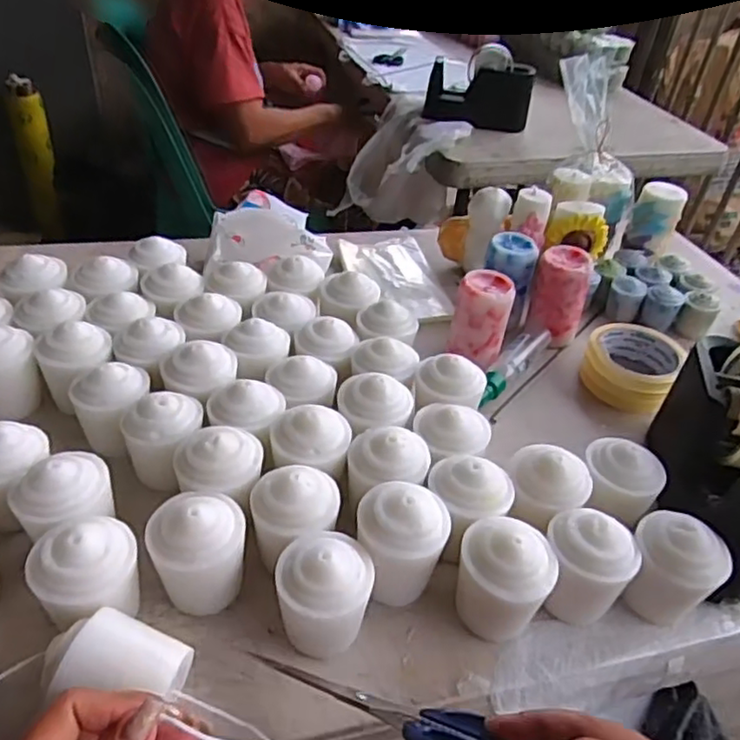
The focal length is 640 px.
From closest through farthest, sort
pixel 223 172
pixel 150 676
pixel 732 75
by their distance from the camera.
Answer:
pixel 150 676 → pixel 223 172 → pixel 732 75

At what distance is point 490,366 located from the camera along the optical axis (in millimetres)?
618

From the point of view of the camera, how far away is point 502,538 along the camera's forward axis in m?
0.387

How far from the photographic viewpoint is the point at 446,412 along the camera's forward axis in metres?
0.479

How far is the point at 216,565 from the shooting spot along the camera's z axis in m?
0.382

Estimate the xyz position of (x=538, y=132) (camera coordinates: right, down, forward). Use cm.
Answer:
(31.6, -44.6, 120.9)

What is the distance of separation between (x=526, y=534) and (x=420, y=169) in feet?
2.907

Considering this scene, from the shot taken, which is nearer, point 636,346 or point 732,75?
point 636,346

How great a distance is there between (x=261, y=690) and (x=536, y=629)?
0.178 m

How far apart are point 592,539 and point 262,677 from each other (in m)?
0.215

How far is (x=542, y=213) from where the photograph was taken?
71.7 centimetres

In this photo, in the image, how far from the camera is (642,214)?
76.0 centimetres

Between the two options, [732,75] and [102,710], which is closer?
[102,710]

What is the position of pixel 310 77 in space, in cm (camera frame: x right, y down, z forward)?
(-14.3, -70.2, 154.4)

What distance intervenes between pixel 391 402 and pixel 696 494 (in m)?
0.239

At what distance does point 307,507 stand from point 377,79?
1.196m

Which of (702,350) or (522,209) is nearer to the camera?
(702,350)

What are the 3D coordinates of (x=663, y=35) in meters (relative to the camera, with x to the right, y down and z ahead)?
(1.051, -1.201, 2.307)

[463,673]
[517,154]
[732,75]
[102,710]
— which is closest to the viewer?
[102,710]

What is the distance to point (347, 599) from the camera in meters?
0.364

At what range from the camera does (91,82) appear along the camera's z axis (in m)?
2.023

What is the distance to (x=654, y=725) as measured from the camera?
480mm

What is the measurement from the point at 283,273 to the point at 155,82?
83.6 cm
